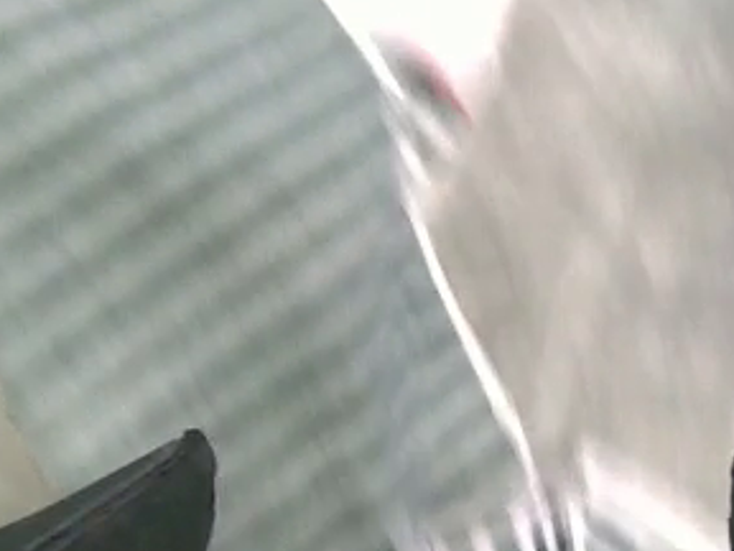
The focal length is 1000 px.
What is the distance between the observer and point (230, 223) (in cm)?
34.4

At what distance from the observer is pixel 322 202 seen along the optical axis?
360 millimetres

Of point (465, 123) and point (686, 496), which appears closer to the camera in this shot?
point (465, 123)

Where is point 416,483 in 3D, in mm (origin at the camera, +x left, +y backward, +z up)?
(-19, -366, -77)

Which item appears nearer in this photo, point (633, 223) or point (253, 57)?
point (253, 57)

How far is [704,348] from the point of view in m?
0.436

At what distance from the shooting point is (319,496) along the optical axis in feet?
1.146

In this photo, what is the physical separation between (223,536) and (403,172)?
145 mm

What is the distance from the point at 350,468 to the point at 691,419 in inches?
6.59

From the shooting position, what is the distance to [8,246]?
1.030ft

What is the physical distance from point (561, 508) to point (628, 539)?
0.039 metres

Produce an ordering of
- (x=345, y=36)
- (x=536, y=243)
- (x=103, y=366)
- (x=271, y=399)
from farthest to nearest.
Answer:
(x=536, y=243) > (x=345, y=36) > (x=271, y=399) > (x=103, y=366)

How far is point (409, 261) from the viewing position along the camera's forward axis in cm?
37.3

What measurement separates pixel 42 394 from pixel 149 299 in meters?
0.043

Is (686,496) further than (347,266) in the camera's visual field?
Yes

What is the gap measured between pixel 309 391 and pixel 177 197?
78mm

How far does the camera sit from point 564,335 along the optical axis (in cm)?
40.1

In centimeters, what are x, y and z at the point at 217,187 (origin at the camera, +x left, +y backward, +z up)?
(4.8, -34.4, 2.9)

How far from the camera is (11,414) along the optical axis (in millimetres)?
310

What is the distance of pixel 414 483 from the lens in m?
0.366

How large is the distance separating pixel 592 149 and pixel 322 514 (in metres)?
0.188

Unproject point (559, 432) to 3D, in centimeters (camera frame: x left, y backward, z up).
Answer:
(-7.8, -39.7, -6.4)

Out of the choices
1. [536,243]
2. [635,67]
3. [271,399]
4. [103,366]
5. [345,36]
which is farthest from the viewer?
[635,67]
